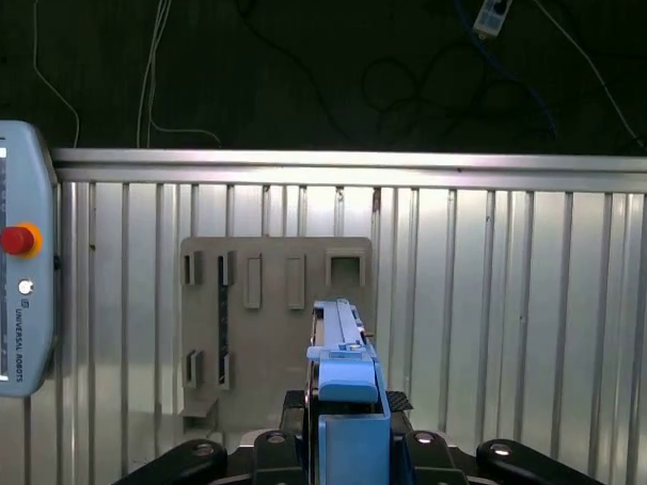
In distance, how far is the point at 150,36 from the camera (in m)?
1.316

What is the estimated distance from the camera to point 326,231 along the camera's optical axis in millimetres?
459

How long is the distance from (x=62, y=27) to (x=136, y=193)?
1248mm

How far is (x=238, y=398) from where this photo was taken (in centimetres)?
46.2

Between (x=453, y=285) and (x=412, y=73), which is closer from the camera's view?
(x=453, y=285)

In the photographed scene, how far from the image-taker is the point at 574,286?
445 mm

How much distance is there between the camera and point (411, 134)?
1266 mm

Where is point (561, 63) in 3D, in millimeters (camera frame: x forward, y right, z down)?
(1229, 686, -518)

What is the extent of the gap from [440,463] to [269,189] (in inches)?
15.29

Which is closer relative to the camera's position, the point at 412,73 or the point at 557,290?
the point at 557,290

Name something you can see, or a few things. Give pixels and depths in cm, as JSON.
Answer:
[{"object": "teach pendant", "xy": [13, 258], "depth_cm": 43.5}, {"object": "fixture", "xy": [275, 307], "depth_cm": 45.4}]

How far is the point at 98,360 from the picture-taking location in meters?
0.478

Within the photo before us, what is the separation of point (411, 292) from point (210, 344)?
0.226 meters

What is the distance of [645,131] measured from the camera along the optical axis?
4.033ft

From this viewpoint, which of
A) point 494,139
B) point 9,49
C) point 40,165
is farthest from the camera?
point 9,49

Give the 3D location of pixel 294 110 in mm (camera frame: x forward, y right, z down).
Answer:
(1289, -89, -402)

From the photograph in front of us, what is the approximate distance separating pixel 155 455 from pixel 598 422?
0.488 m

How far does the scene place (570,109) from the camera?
123.4 cm
